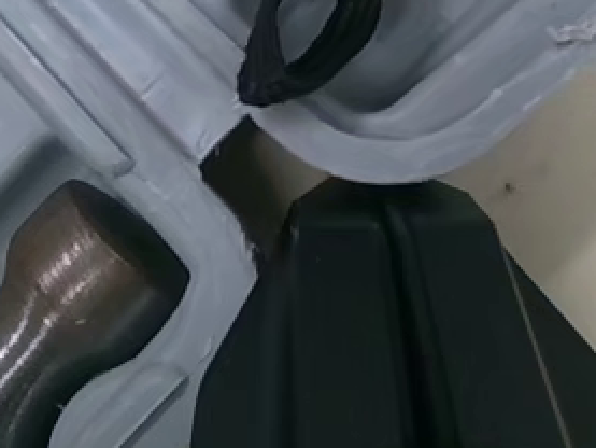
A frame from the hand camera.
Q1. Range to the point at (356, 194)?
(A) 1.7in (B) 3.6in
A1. B

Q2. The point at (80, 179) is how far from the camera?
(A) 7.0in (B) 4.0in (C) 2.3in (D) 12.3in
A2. B

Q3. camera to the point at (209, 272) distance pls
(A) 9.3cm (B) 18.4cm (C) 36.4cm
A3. A

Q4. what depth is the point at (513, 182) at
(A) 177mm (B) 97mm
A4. B

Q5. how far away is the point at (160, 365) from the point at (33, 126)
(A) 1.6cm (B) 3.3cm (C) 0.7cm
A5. B

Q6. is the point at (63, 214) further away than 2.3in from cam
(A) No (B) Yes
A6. B

